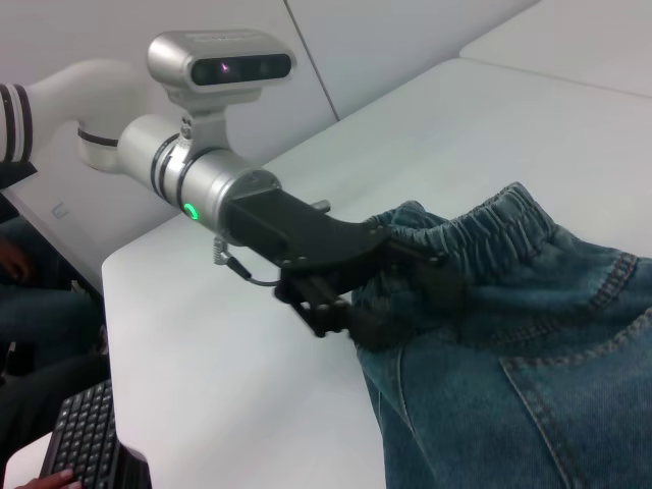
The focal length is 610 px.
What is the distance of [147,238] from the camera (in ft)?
2.823

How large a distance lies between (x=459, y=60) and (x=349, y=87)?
0.532ft

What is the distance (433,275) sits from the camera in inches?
15.73

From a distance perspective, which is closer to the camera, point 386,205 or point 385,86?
point 386,205

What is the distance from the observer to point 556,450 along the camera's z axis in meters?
0.346

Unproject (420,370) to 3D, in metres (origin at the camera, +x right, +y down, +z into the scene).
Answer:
(0.059, 0.084, 0.417)

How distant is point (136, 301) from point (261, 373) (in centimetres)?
26.9

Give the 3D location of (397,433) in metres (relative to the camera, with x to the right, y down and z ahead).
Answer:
(0.042, 0.120, 0.397)

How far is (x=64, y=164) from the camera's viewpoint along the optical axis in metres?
0.793

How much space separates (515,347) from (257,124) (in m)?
0.565

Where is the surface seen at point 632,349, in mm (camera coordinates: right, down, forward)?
(181, 63, 378)

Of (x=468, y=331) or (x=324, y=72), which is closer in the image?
(x=468, y=331)

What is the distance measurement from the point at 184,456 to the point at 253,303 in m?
0.175

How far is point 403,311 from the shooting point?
431 mm

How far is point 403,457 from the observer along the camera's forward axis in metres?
0.383

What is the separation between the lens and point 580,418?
0.353 m

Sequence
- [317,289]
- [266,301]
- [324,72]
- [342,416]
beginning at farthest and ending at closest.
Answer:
[324,72] → [266,301] → [342,416] → [317,289]

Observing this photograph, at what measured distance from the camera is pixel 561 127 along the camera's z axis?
24.78 inches

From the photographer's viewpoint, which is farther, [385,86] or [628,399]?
[385,86]

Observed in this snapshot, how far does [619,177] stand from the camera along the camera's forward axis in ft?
1.727

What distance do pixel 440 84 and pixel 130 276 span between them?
0.487m

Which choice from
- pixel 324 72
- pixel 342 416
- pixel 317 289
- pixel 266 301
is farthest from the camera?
pixel 324 72

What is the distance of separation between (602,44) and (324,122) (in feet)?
1.237
